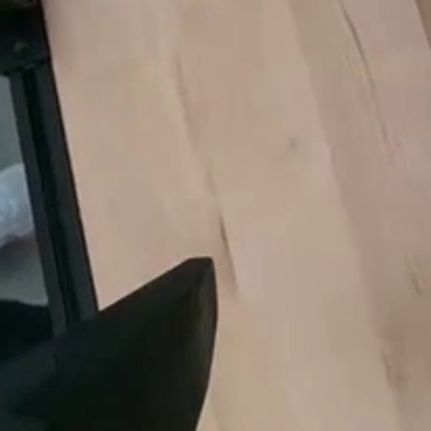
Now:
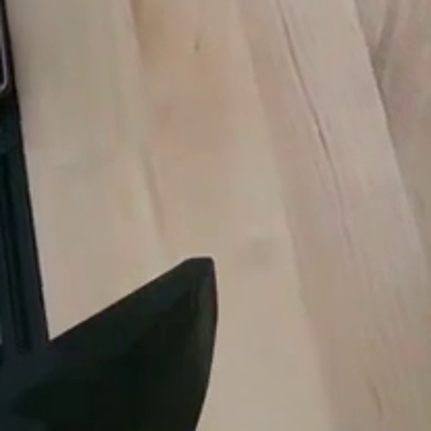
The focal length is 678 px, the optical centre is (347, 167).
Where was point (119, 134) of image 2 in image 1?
[148, 40]
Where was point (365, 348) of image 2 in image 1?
[405, 241]
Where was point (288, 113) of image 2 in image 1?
[318, 11]
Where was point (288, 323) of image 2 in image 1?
[326, 219]
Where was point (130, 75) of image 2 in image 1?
out of view
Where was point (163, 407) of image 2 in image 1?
on the gripper
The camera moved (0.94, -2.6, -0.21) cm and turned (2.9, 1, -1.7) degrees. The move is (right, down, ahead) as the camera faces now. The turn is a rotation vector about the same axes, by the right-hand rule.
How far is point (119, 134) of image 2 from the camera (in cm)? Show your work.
Same point in image 1: (148, 40)
Lens distortion: small
With the camera's turn undone = (148, 40) rotated by (-2.9, -1, 1.7) degrees = (140, 69)
Disparity in y = 69 - 134 = -65 px
Pixels from centre = 69 - 167 = -98 px
Depth = (focal length · move down - pixels from centre · move ahead) / disparity = (678 · (-2.6) - (-98) · (-0.21)) / (-65) = (-1762.8 - 20.58) / (-65) = -1783.38 / (-65) = 27.4 cm
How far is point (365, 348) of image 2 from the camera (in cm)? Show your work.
Same point in image 1: (405, 241)
Lens distortion: small
With the camera's turn undone = (405, 241) rotated by (-2.9, -1, 1.7) degrees = (391, 277)
Disparity in y = 277 - 348 = -71 px
Pixels from centre = 277 - 167 = 110 px
Depth = (focal length · move down - pixels from centre · move ahead) / disparity = (678 · (-2.6) - 110 · (-0.21)) / (-71) = (-1762.8 - (-23.1)) / (-71) = -1739.7 / (-71) = 24.5 cm
